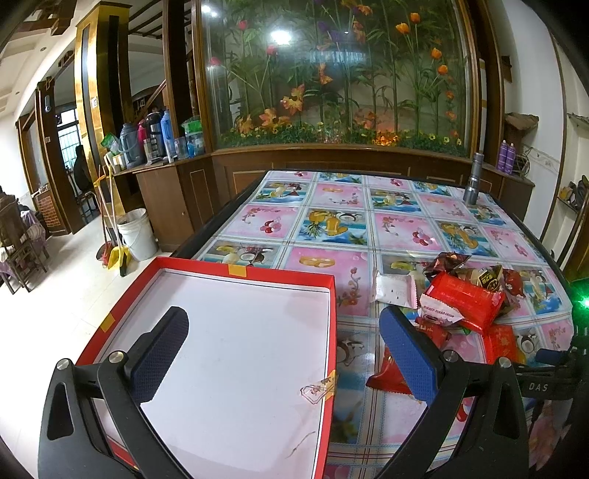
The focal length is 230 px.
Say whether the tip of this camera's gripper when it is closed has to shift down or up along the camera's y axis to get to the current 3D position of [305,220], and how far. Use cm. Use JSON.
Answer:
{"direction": "up", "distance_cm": 7.6}

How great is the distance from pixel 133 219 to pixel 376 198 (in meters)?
1.908

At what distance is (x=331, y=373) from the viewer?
0.168 m

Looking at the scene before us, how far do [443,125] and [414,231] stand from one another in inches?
50.31

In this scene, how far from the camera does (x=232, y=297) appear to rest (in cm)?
27.5

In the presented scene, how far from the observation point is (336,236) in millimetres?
395

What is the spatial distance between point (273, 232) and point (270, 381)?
28.0 cm

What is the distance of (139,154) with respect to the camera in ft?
4.588

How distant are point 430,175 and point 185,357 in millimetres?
1536

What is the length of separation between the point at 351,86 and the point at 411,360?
1.451 metres

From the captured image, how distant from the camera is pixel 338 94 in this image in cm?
112.7

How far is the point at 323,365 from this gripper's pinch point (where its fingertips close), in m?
0.115

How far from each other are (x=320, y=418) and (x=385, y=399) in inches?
2.51

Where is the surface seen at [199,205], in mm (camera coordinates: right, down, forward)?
(-589, -251, 1512)

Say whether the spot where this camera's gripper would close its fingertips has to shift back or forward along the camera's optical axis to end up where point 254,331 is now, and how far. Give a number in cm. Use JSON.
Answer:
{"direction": "forward", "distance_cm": 10.3}

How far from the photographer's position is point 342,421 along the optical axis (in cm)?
14.7

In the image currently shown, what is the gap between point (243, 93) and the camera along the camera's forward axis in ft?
3.952

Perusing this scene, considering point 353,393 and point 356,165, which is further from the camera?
point 356,165

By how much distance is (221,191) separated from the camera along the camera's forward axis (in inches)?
60.27

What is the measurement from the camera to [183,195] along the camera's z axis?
1411 mm

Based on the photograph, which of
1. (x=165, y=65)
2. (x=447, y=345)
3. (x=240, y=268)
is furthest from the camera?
(x=165, y=65)

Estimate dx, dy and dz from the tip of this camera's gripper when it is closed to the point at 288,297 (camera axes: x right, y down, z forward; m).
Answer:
(0.006, 0.034, 0.143)

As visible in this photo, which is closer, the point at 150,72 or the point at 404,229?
the point at 404,229

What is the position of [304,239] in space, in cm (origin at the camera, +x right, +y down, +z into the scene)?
(3.7, -0.3, 39.2)

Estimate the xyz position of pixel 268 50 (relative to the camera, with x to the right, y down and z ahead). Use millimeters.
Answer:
(-88, -1156, 1016)

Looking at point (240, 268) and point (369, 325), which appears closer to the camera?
point (369, 325)

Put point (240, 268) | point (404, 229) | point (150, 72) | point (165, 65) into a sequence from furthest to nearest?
point (150, 72)
point (165, 65)
point (404, 229)
point (240, 268)
